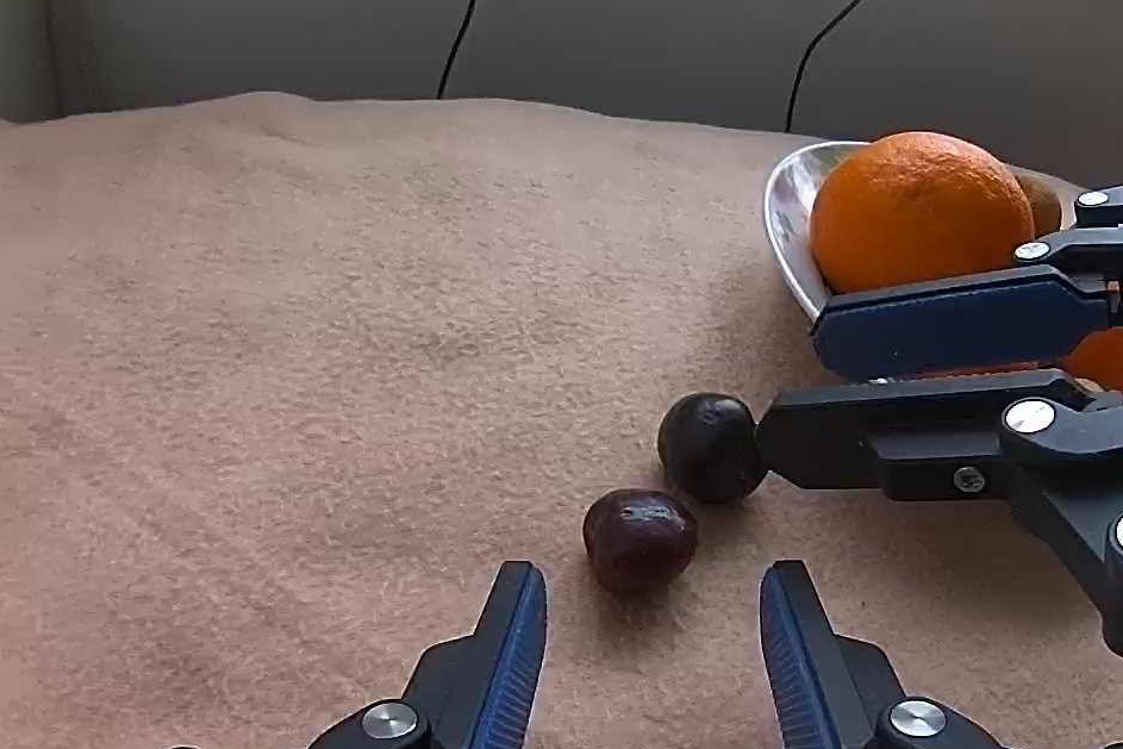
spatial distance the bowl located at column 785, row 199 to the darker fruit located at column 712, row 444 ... 11 cm
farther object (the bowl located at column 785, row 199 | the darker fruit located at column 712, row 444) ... The bowl
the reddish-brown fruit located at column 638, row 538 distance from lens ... 15 cm
